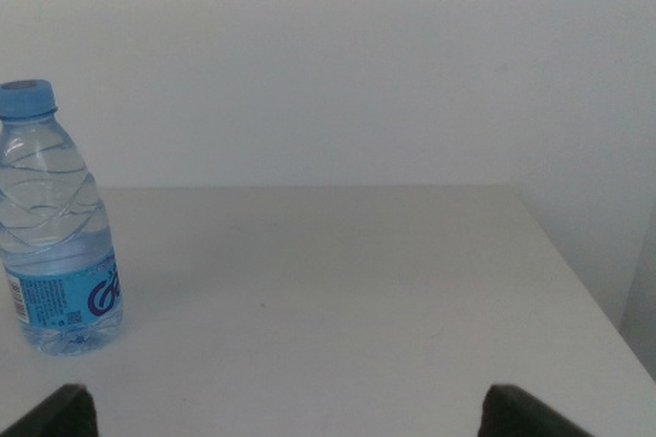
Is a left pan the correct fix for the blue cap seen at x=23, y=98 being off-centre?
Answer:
Yes.
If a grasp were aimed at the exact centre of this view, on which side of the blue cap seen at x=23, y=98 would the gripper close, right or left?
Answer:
Right.
